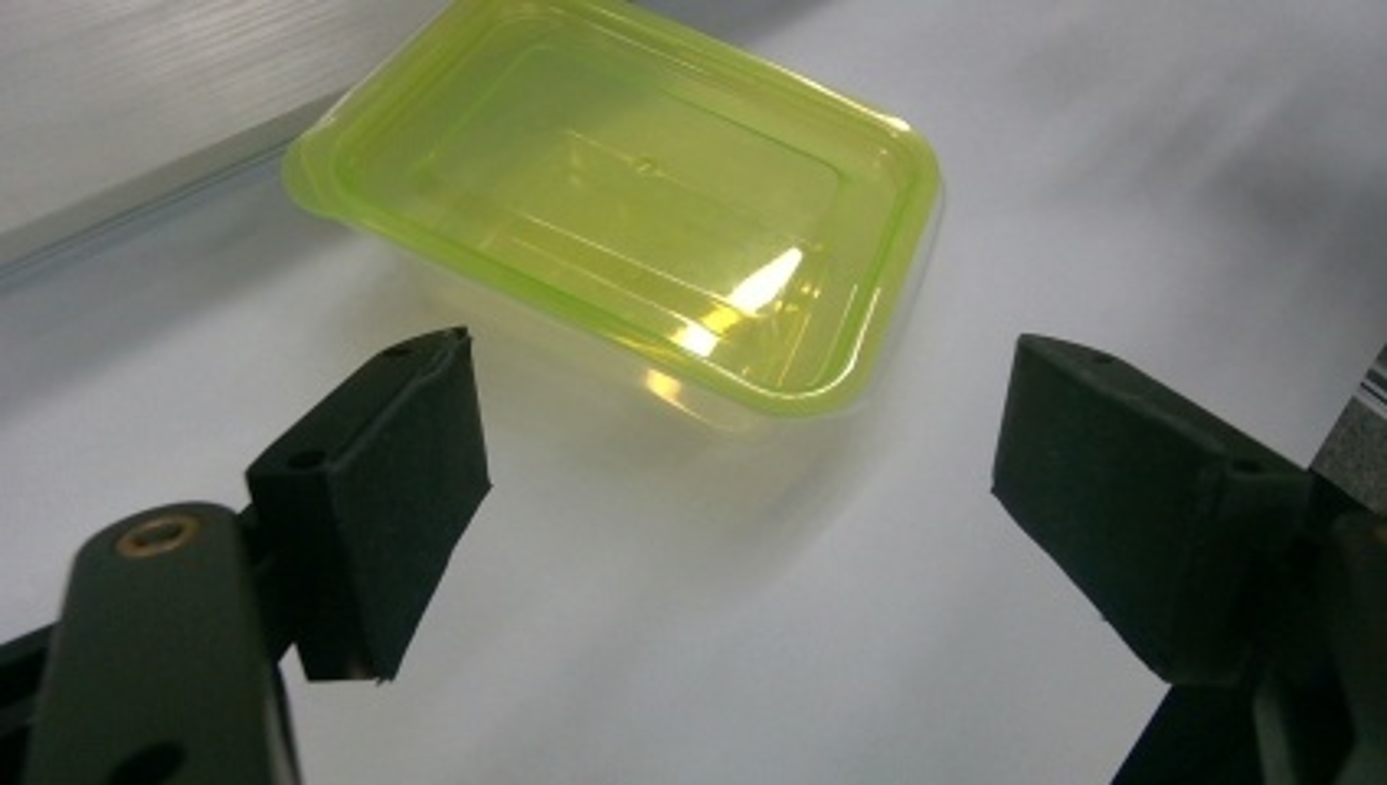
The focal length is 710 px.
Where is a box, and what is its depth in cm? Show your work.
Position in the image: (632, 197)
Endpoints: (374, 73), (897, 297)
Apparent size = √((897 - 374)² + (297 - 73)²) = 569 px
Physical size ≈ 15.2 cm
Distance = focal length · physical size / apparent size = 710 · 15.2 / 569 = 19.0 cm
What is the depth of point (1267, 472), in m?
0.069
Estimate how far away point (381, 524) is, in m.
0.078
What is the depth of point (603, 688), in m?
0.174
